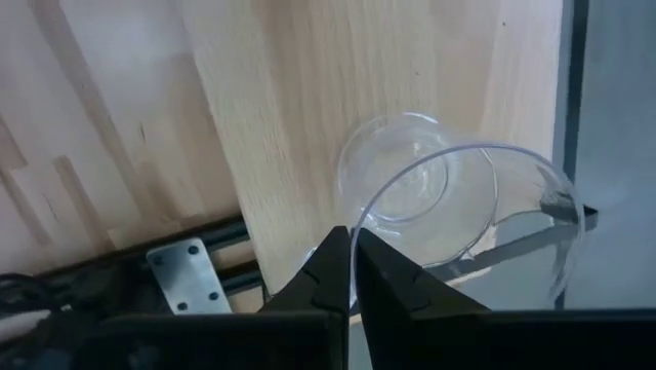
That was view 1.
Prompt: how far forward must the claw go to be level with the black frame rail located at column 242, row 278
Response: 7.2 inches

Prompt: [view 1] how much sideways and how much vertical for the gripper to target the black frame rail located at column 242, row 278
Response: Left 3.7 inches, down 5.9 inches

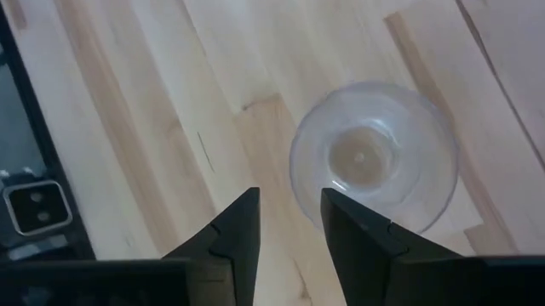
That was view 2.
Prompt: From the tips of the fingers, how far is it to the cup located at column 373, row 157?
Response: 4.4 inches

